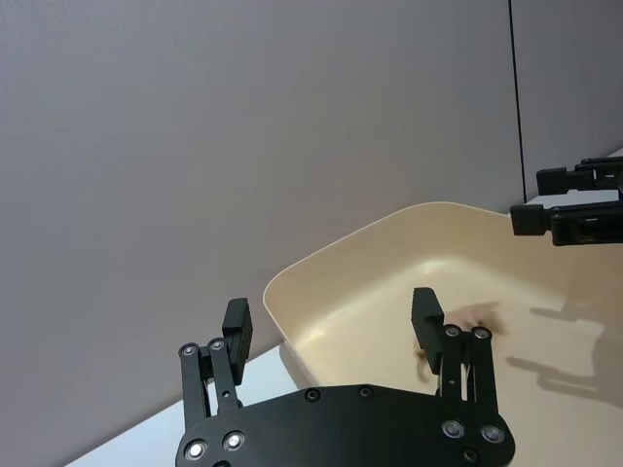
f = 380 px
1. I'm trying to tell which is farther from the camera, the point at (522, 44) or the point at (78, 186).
point at (522, 44)
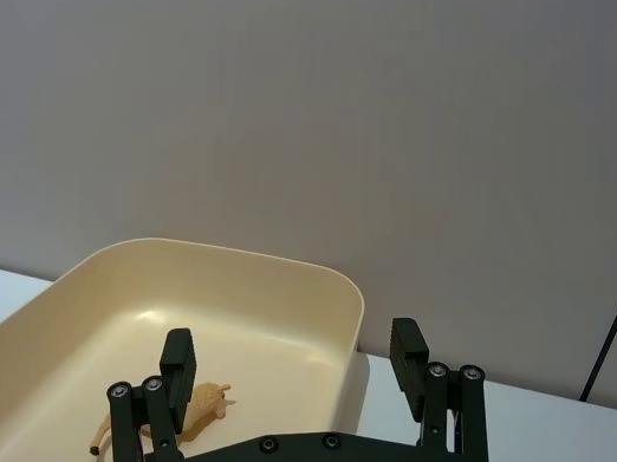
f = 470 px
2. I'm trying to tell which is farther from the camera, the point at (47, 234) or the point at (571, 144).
point at (47, 234)
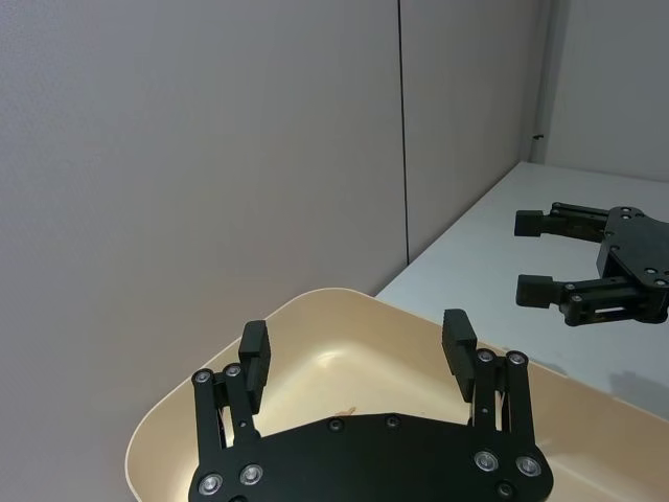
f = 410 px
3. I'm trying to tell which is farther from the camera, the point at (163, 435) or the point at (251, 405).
point at (163, 435)
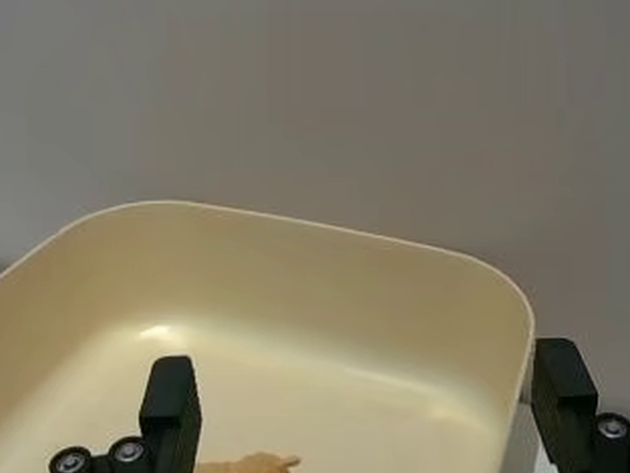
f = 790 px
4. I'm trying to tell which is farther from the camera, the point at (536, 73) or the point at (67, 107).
point at (67, 107)
